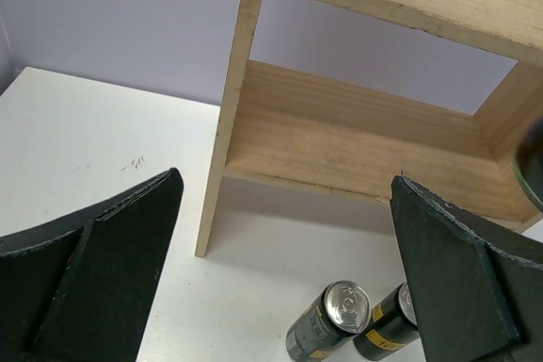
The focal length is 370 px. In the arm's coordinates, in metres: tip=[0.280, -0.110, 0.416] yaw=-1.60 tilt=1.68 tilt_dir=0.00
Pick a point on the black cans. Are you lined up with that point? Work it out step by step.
Black cans: pixel (330, 320)
Spot straight below the gripper: below the picture
Offset right in the picture ≈ 0.123 m
Offset up in the picture ≈ 0.047 m
Picture right, in the arm's axes = (cos(yaw), sin(yaw)) = (cos(-1.60), sin(-1.60)) = (-0.029, -1.000)
Picture up, in the arm's axes = (-sin(yaw), cos(yaw)) = (1.000, -0.029)
Move = offset right · picture right + offset up · picture up = 0.123 · (-0.029, -1.000) + 0.047 · (1.000, -0.029) = (0.043, -0.124) m
Goal = tip + move = (0.280, -0.110) + (0.043, -0.124) = (0.323, -0.234) m
Distance to move = √(0.043² + (-0.124)²) = 0.131 m
Lined up (within 0.02 m)? 0.131 ≥ 0.02, so no
